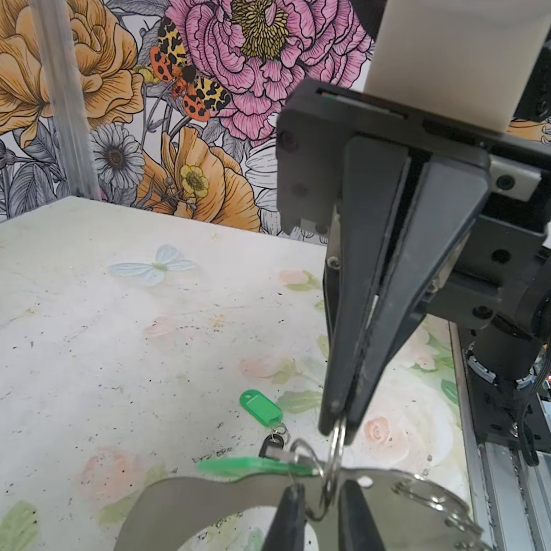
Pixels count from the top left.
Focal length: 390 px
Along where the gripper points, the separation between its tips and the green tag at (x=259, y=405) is 220mm.
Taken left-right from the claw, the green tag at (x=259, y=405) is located 64mm left.
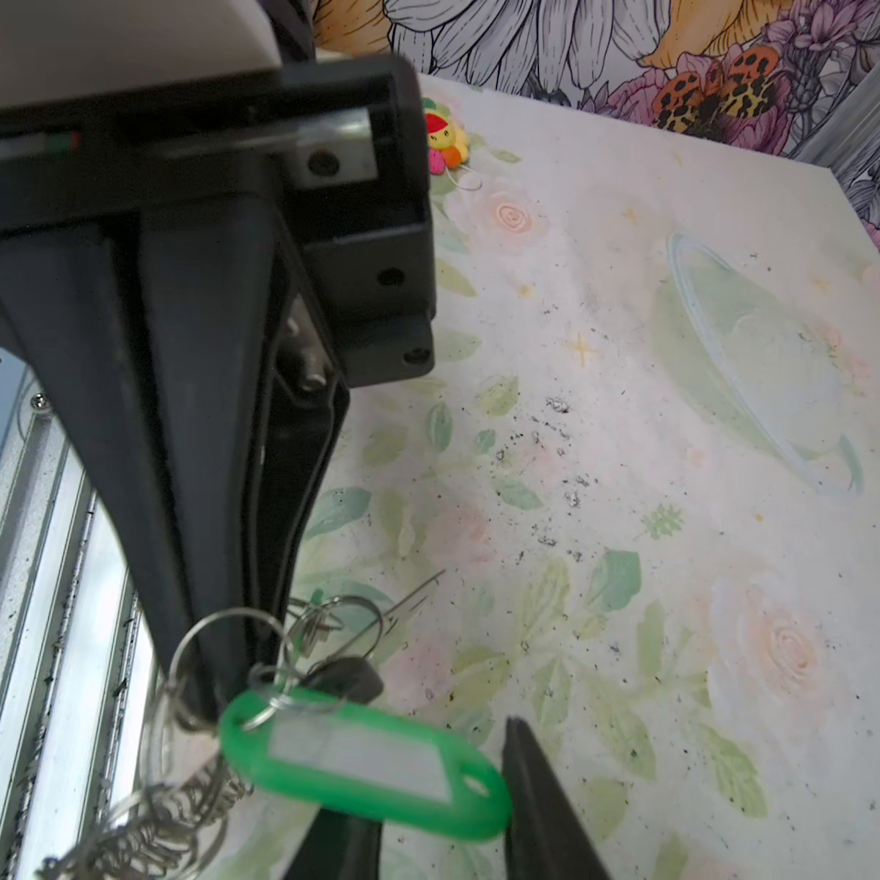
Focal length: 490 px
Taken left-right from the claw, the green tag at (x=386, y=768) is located 9mm left.
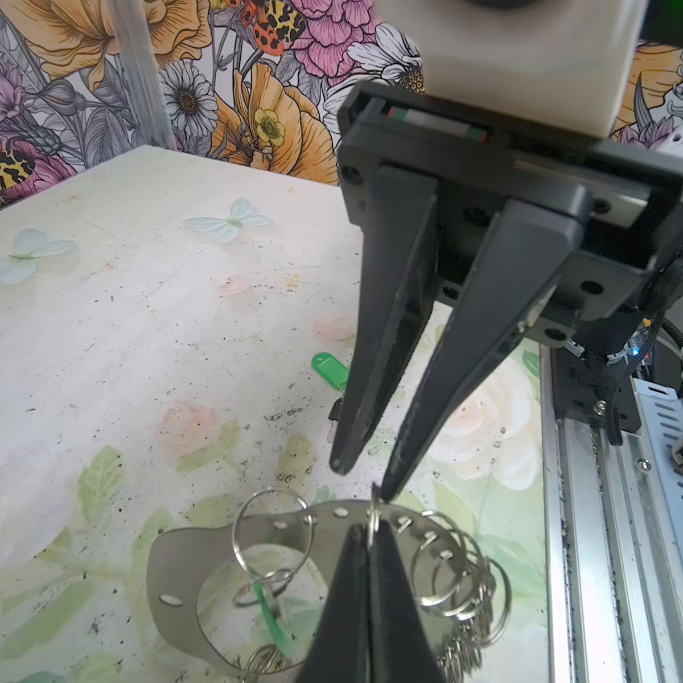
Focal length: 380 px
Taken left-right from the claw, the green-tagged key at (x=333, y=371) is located 37mm left.
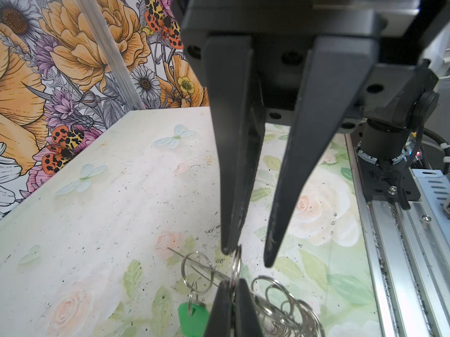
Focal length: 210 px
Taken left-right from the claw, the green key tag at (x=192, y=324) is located 50mm left.
